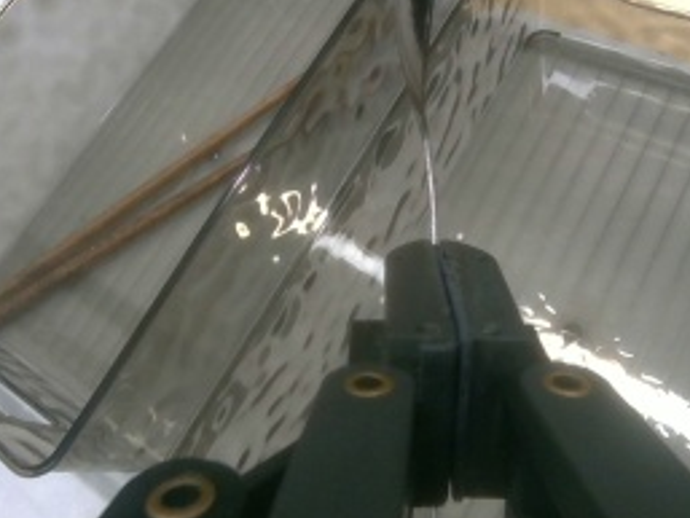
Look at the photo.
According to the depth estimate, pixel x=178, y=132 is 301mm from the camera.
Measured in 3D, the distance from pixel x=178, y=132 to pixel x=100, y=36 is 61mm.
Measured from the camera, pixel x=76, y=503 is 249mm away.
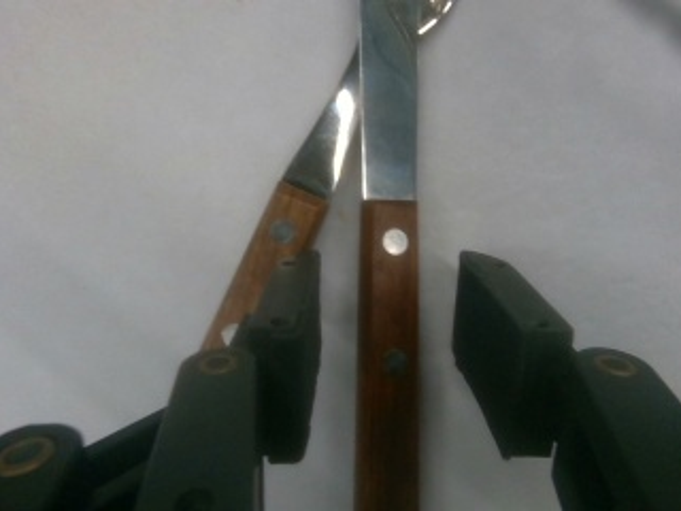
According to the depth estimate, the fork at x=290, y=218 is 108mm from the camera.
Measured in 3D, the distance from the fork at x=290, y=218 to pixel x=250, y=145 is 27mm.
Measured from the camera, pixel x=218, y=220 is 123mm away.
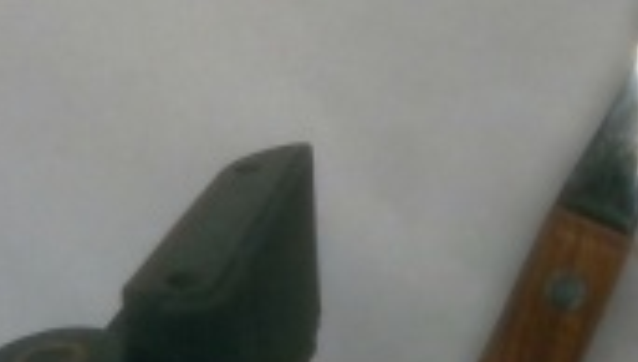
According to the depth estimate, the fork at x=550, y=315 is 116mm from the camera.
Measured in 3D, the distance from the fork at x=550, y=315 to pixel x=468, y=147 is 32mm.
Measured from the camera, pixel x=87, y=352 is 69mm away.
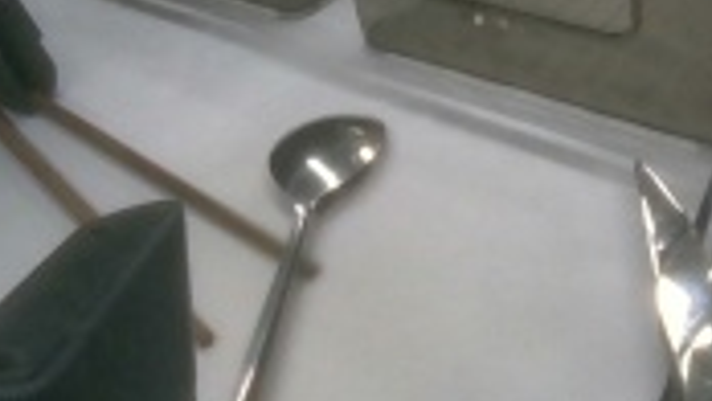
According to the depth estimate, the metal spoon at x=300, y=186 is 281mm from the camera.
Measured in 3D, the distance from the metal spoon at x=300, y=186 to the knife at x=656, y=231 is 109mm.
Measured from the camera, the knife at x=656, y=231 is 233mm away.
